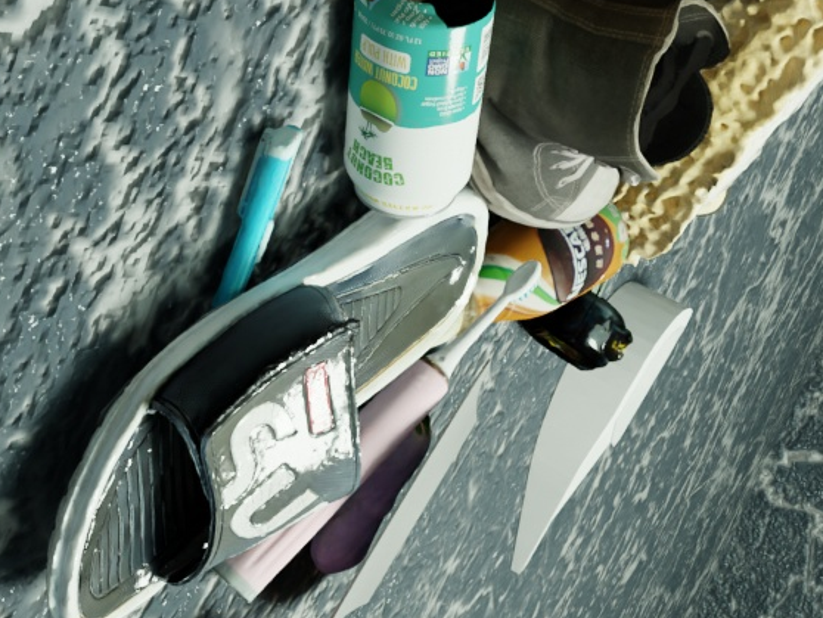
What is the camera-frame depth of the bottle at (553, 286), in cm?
75.9
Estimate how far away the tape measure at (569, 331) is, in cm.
89.2
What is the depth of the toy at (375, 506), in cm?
74.2
